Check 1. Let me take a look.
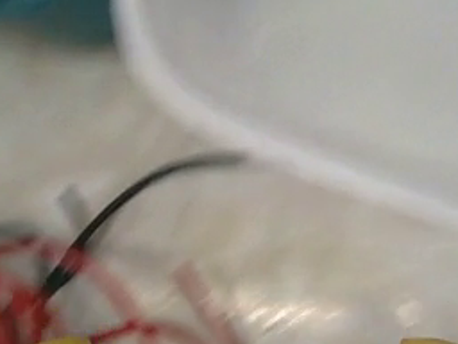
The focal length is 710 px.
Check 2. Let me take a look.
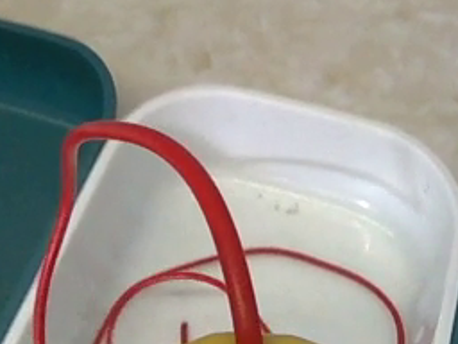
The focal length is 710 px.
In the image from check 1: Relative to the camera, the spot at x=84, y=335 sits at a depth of 25 cm.
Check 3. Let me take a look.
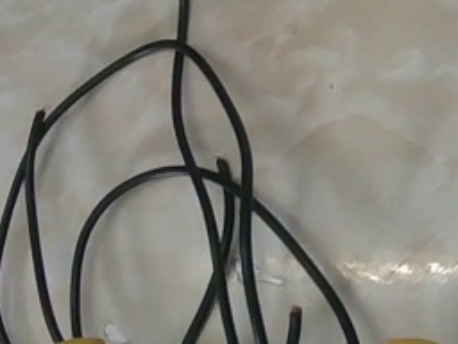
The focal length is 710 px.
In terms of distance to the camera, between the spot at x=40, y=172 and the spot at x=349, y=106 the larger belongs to the spot at x=40, y=172.
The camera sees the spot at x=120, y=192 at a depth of 23 cm.
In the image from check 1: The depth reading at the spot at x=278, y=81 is 24 cm.
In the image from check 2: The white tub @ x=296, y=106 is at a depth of 33 cm.
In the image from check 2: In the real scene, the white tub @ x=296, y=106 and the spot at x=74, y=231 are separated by 11 cm, point to point.
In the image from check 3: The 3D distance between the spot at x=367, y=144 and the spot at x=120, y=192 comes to 8 cm.
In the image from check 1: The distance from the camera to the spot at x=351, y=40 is 23 cm.
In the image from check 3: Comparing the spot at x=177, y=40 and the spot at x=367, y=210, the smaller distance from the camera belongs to the spot at x=367, y=210.
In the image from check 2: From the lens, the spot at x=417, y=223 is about 33 cm away.
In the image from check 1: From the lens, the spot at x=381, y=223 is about 22 cm away.
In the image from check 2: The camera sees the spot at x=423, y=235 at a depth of 33 cm.
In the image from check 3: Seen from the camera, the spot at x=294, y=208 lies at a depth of 21 cm.
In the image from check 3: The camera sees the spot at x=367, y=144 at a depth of 20 cm.
